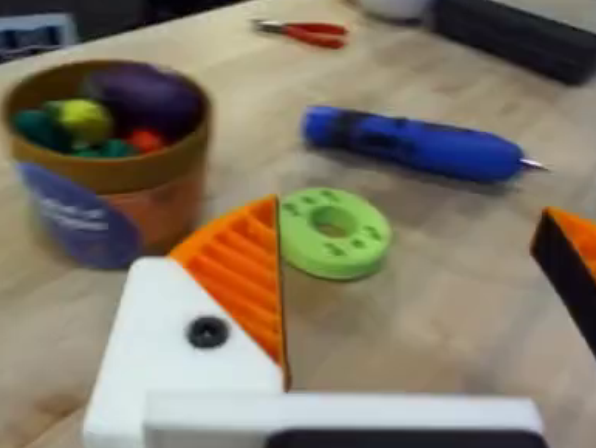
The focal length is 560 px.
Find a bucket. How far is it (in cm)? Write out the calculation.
Location: (115, 203)
Endpoints: (17, 164), (205, 164)
Size in pixels = 205 - 17 = 188 px
Actual size ≈ 11.4 cm
Distance from the camera = focal length × actual size / size in pixels = 560 × 11.4 / 188 = 34.0 cm
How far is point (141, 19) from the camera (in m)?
3.017
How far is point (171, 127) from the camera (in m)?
0.408
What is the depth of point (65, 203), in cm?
34.5
